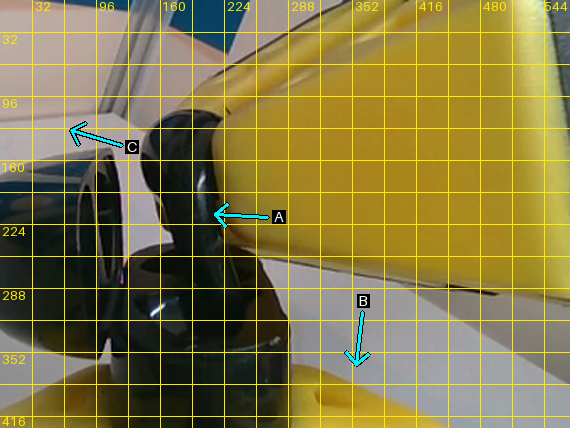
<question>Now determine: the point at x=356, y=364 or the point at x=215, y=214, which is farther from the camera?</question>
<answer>the point at x=356, y=364</answer>
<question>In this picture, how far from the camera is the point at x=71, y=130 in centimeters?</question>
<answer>around 73.6 cm</answer>
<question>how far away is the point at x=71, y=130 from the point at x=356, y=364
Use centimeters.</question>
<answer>around 41.3 cm</answer>
